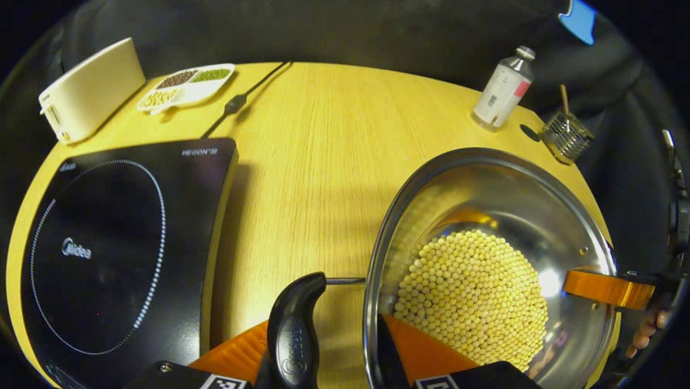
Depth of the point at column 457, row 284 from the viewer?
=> about 17.2 centimeters
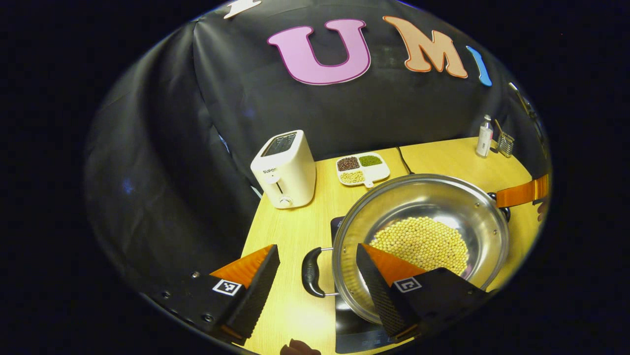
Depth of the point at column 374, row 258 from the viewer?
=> about 10.6 centimeters
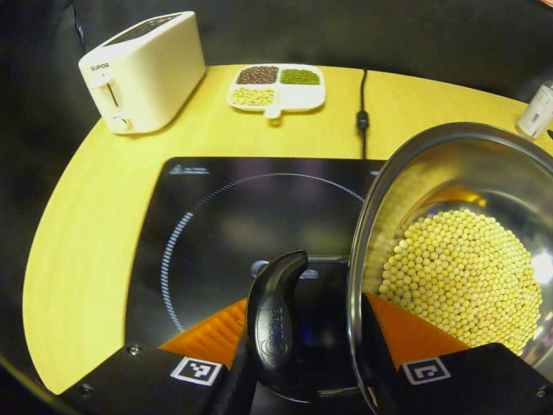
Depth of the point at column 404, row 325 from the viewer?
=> about 9.5 centimeters
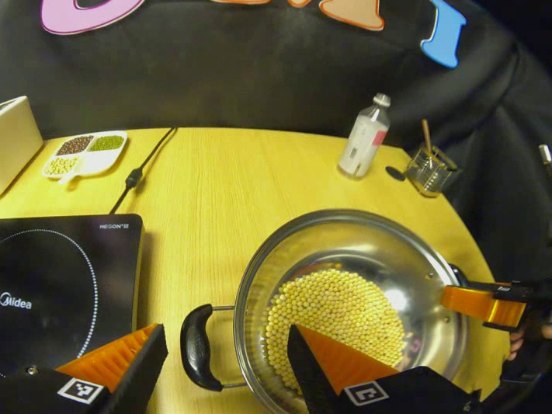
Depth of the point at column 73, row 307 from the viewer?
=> about 14.3 centimeters
